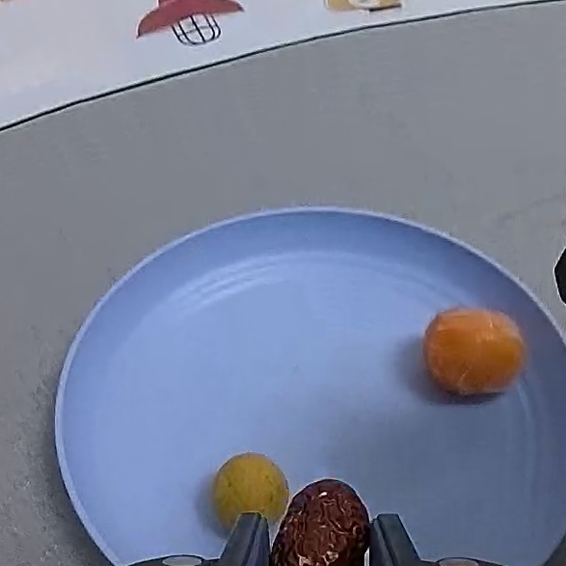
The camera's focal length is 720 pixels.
Input: If a wiper moved leftward across the whole photo, which would it pass later, the wrapped orange at (474, 353) or the wrinkly dried red date?
Output: the wrinkly dried red date
Input: Which way, rightward or leftward in the camera's view, must the wrinkly dried red date be slid to knock into the wrapped orange at (474, 353)?
Output: rightward
Input: If pixels are streamed from the bottom row upward, does the wrapped orange at (474, 353) arrive before the small yellow-green fruit at (252, 489)?
Output: no
Input: If the screen darkens row by row starting at the top, which of the wrinkly dried red date or the wrapped orange at (474, 353) goes dark first?
Output: the wrapped orange
